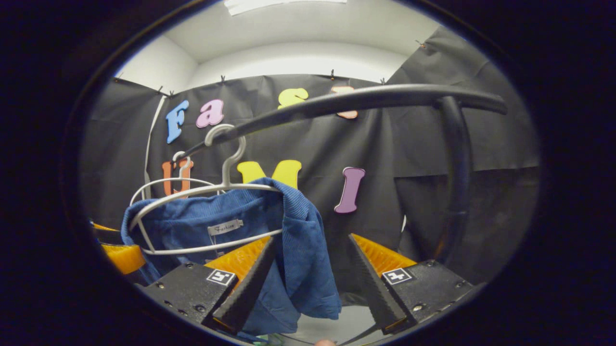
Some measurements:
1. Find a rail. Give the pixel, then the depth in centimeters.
385,96, 7.9 cm
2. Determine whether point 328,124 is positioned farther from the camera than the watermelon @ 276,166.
Not visible
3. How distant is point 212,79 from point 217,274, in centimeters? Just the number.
140.0
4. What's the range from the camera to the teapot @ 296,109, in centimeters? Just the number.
Not found
